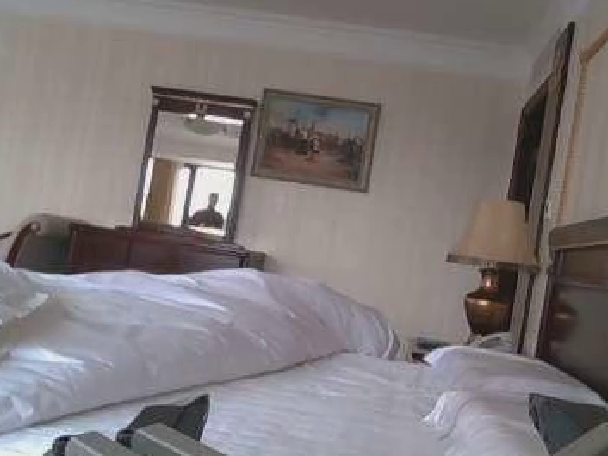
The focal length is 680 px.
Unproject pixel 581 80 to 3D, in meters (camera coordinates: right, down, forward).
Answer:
(1.206, -0.644, 2.888)

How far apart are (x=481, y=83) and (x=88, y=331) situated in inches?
144.29

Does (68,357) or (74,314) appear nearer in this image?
(68,357)

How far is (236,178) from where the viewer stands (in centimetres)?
458.6

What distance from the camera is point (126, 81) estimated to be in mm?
4773

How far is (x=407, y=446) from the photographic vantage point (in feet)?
4.430

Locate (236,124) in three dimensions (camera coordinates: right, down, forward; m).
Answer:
(-0.447, -0.694, 4.605)

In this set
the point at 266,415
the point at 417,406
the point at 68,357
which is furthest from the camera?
the point at 417,406

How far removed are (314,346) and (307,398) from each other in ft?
1.771

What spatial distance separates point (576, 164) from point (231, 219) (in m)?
2.454

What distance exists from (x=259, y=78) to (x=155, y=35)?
2.599ft

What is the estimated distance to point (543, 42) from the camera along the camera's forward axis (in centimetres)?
399.2

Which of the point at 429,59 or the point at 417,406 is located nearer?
the point at 417,406

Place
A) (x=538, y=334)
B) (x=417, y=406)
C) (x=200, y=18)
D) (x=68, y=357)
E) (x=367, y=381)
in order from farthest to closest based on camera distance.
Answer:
(x=200, y=18), (x=538, y=334), (x=367, y=381), (x=417, y=406), (x=68, y=357)

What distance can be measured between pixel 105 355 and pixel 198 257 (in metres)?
2.858

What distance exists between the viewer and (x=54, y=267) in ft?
14.316

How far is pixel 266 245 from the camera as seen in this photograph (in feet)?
15.044

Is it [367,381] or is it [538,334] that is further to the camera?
[538,334]

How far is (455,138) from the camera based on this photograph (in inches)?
175.54

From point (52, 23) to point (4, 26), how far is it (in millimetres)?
356

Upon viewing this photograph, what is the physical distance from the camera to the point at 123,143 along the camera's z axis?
4751 millimetres

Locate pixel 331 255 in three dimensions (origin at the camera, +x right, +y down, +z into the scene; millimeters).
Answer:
(189, 187, 4524)

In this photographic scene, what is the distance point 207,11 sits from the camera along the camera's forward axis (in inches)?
185.63
